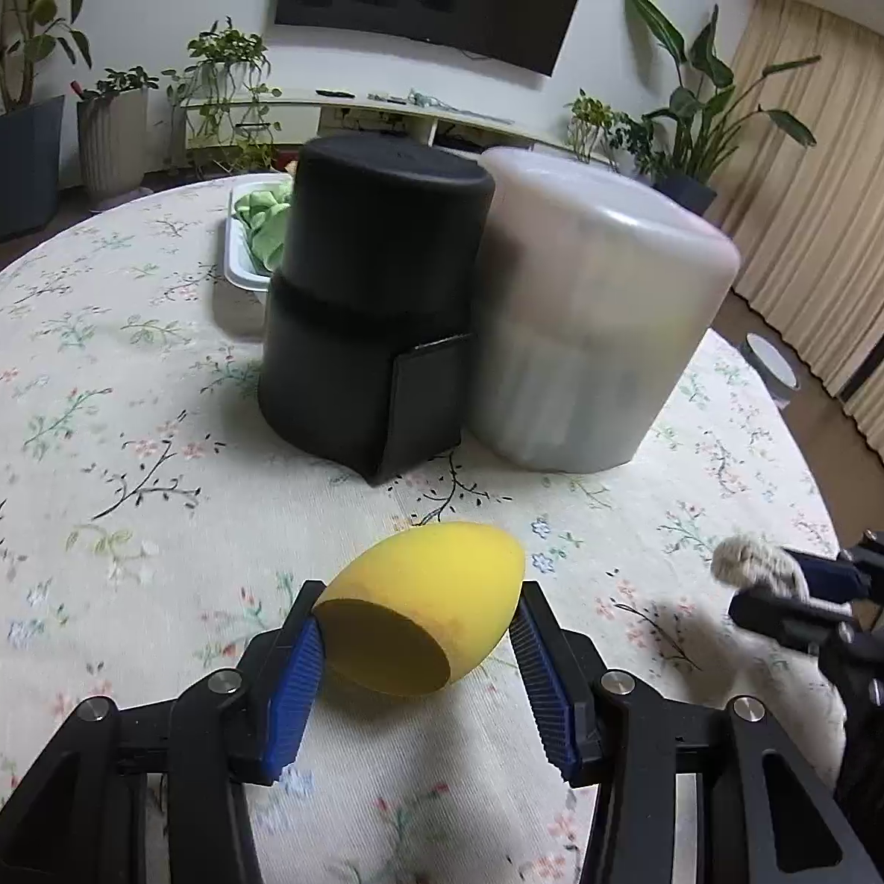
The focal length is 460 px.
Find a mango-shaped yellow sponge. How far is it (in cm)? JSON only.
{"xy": [424, 604], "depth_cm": 9.3}
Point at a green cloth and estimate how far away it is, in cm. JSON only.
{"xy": [262, 210], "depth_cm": 24.0}
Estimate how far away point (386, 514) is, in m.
0.173
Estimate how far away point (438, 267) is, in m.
0.136
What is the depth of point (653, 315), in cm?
14.6
